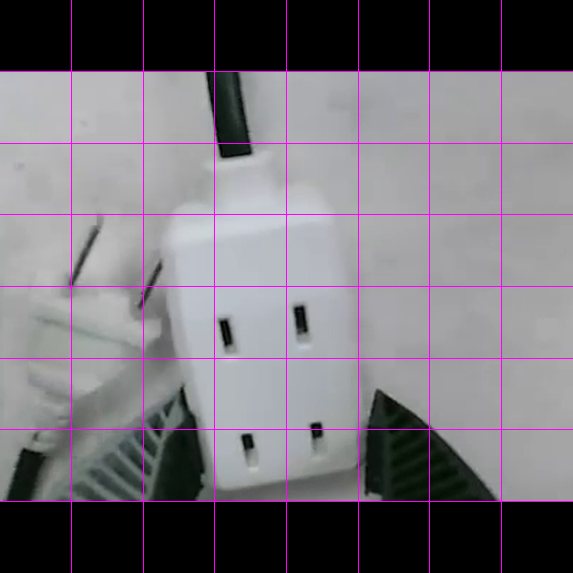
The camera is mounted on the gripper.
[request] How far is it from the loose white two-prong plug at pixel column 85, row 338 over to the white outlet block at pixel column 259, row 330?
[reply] 3.4 centimetres.
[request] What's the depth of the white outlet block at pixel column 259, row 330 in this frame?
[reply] 11.0 centimetres.
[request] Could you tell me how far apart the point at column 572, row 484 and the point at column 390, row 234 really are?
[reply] 6.5 centimetres.
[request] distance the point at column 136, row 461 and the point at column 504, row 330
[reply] 7.3 centimetres.
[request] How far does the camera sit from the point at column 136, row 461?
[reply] 10.6 centimetres.
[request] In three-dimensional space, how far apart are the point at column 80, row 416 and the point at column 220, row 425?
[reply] 3.6 centimetres.
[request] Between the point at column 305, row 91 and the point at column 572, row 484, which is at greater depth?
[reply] The point at column 572, row 484.
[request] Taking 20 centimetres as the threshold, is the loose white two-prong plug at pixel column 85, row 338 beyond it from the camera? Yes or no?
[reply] No.
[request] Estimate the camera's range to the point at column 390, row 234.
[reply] 12.4 centimetres.
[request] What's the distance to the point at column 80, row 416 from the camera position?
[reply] 13.3 centimetres.
